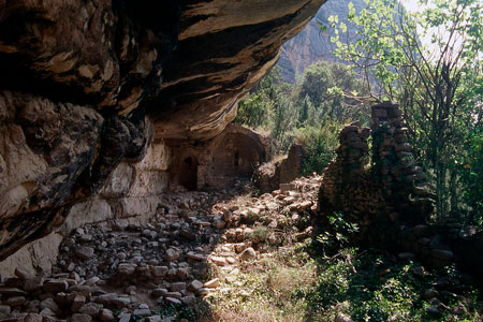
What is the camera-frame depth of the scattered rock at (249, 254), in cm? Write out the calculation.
Edge pixels: (240, 254), (256, 254)
Physical span across the line of sight ≈ 26.3 cm
Span in pixels = 256 − 240 = 16 px
Focal length ≈ 320 px
Distance from the camera = focal length × physical span / span in pixels = 320 × 26.3 / 16 = 526.0 cm
